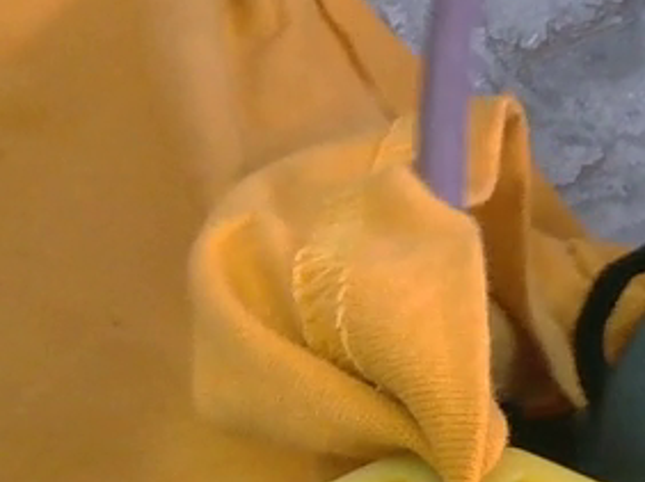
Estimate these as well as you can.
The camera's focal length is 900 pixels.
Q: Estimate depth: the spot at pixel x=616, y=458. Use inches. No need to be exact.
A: Estimated at 5 in.
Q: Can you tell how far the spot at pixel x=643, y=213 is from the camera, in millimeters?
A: I'd estimate 355 mm.
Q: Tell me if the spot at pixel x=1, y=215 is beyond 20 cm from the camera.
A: yes
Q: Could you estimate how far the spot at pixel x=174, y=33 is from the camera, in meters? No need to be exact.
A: Roughly 0.36 m from the viewpoint.
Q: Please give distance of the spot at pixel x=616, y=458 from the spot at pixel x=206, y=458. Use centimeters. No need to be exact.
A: roughly 18 cm
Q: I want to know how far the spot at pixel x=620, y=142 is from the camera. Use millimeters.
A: Close to 368 mm.
